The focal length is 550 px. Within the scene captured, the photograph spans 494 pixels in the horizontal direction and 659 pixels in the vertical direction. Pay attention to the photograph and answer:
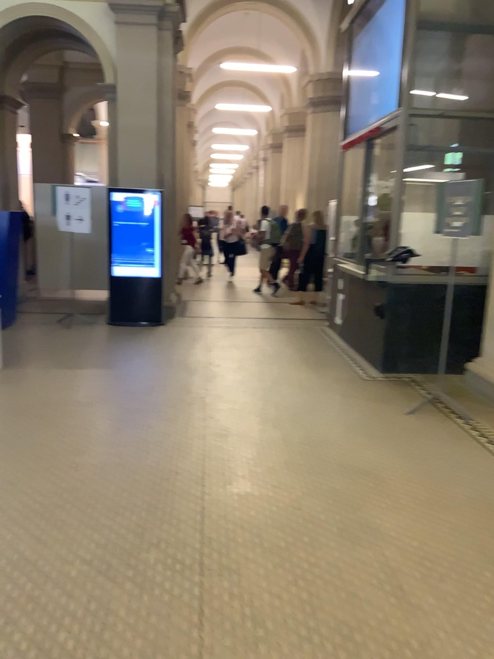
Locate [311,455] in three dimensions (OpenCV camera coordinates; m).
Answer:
(0.41, 0.85, 3.49)

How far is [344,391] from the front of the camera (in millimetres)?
4836

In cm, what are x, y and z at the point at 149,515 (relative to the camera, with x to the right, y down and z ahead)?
(-48, 96, 273)

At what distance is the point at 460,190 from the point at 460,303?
3.10ft

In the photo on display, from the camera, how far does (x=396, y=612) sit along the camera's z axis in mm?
2115

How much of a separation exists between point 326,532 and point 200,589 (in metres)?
0.72

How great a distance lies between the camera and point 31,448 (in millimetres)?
3438

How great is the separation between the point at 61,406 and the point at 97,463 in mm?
1054

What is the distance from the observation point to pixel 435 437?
383 cm

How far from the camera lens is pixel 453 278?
13.9 feet

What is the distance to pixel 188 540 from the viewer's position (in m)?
2.53

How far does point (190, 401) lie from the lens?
4.41 meters

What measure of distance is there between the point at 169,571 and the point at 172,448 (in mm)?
1245

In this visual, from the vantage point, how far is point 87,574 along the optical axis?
7.46 feet

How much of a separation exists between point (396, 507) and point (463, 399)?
2.02m

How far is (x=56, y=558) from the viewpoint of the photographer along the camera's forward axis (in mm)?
2367

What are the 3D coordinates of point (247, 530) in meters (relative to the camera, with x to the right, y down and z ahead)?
(0.00, 0.99, 2.63)

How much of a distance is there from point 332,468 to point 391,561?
0.91 meters
